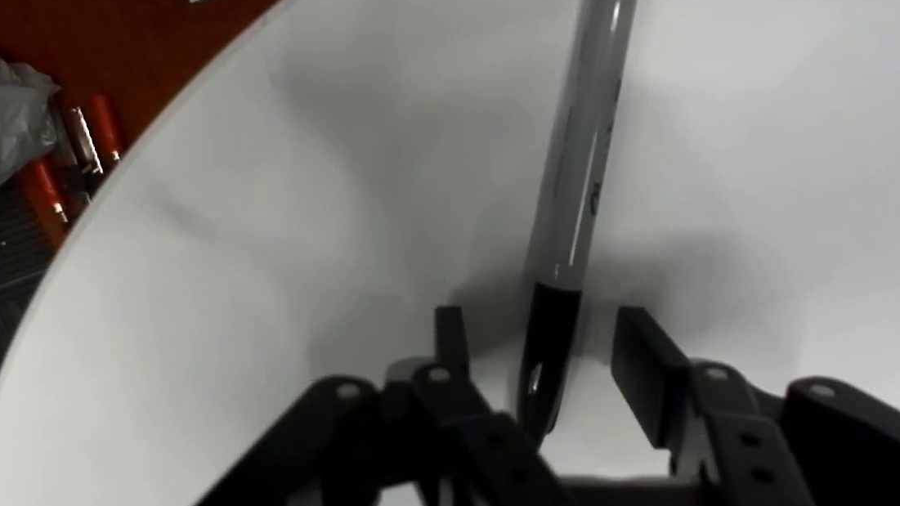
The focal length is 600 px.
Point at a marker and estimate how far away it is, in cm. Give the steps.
Pixel: (578, 150)
Opposite edges: (538, 204), (595, 215)
Size in pixels = √((595 - 538)² + (215 - 204)²) = 58 px
Real size ≈ 1.5 cm
Depth = focal length × real size / size in pixels = 600 × 1.5 / 58 = 15.5 cm
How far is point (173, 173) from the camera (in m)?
0.157
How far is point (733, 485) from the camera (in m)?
0.085
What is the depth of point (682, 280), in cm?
16.7
